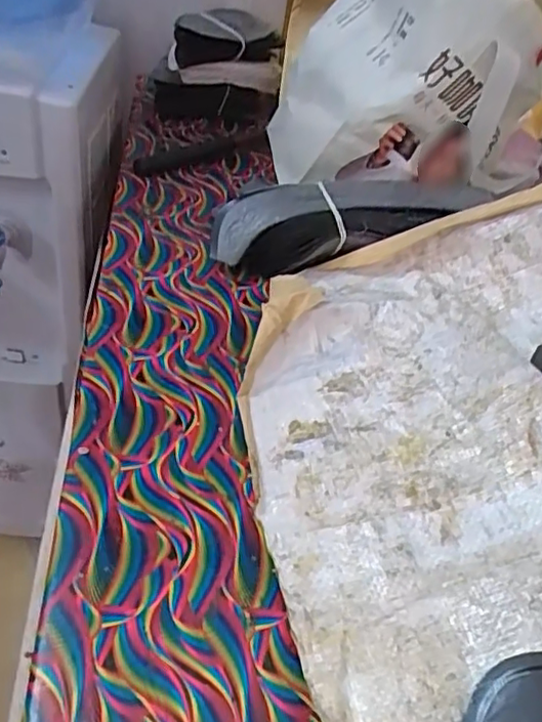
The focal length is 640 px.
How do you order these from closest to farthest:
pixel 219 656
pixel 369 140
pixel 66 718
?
pixel 66 718, pixel 219 656, pixel 369 140

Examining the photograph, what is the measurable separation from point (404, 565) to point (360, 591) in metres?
0.033

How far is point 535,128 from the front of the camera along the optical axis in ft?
2.667

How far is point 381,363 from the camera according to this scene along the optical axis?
0.511 m

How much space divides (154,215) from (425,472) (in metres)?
0.367

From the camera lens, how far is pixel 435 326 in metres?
0.538

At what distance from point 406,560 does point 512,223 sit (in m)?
0.316

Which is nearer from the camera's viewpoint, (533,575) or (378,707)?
(378,707)

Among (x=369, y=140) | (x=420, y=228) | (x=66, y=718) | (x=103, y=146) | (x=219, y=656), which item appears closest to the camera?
(x=66, y=718)

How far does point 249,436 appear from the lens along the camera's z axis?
1.438 feet

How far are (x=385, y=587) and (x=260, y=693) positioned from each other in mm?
94

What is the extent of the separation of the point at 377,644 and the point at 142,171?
0.553 metres

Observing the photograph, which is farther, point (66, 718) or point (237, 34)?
point (237, 34)

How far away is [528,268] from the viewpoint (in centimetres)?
54.9

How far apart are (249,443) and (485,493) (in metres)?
0.158

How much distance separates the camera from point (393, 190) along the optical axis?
2.026ft

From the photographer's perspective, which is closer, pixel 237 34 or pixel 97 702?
pixel 97 702

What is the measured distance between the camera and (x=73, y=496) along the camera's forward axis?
0.383 m

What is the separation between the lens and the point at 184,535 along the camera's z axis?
14.87 inches

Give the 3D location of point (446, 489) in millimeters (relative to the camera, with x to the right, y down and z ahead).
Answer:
(116, 85, 423)

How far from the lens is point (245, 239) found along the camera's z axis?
56.0 cm

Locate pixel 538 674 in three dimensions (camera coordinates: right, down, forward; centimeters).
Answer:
(12.7, 14.9, 30.5)

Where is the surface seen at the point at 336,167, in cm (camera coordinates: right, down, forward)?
(6.7, -19.9, 65.9)
